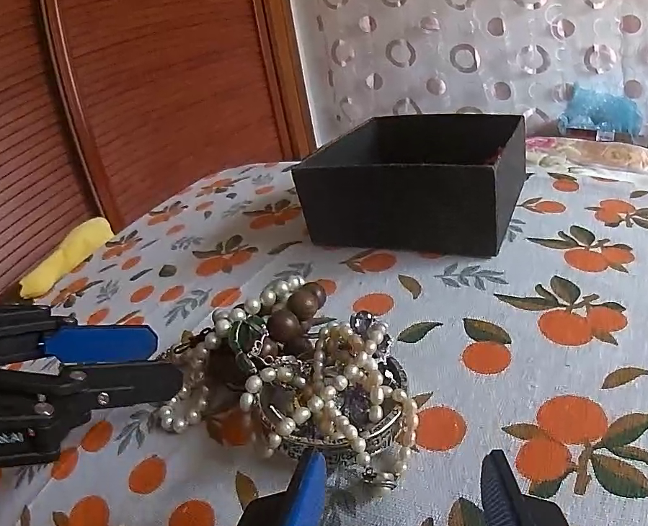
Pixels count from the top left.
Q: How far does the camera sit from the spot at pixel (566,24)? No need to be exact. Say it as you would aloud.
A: one hundred fifty-seven centimetres
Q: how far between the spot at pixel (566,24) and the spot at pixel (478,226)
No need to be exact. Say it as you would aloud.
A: one hundred ninety-six centimetres
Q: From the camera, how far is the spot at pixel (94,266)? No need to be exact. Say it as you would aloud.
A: forty-one centimetres
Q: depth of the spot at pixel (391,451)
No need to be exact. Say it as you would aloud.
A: fourteen centimetres
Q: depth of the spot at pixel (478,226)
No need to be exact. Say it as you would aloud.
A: twenty-four centimetres
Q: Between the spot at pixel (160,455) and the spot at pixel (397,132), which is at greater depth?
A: the spot at pixel (397,132)
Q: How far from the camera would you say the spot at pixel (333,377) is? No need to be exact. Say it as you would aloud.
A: fifteen centimetres
